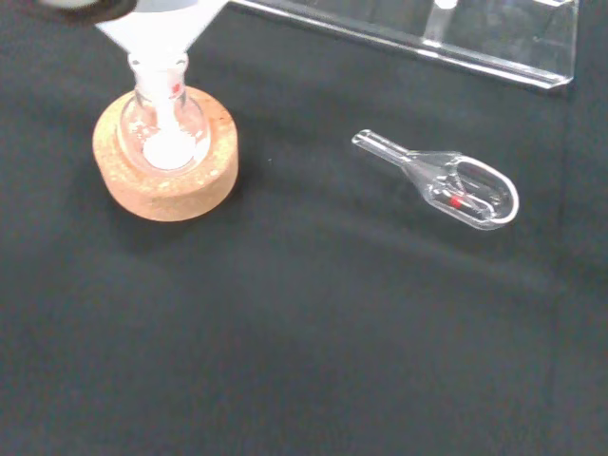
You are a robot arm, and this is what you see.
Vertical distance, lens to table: 301 millimetres
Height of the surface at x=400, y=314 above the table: 0 millimetres
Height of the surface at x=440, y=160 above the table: 22 millimetres
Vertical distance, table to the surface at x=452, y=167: 22 millimetres
